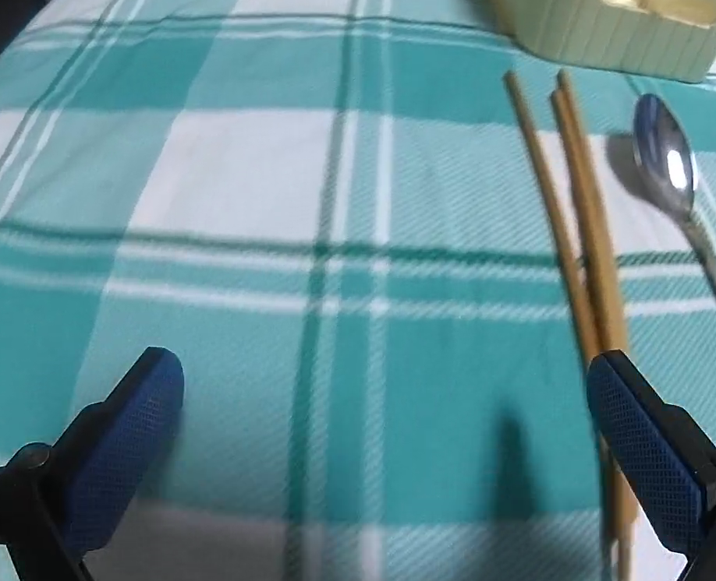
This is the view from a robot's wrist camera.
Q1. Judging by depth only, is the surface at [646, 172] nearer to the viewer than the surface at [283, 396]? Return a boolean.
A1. false

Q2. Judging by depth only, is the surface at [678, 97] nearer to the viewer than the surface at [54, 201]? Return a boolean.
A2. false

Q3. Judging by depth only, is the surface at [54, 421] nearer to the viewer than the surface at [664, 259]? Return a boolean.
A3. true

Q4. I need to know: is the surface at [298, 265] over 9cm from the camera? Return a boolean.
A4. true

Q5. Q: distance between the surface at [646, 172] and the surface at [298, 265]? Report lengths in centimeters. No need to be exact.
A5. 16cm

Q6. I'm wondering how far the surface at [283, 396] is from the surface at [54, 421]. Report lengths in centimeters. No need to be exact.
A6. 8cm

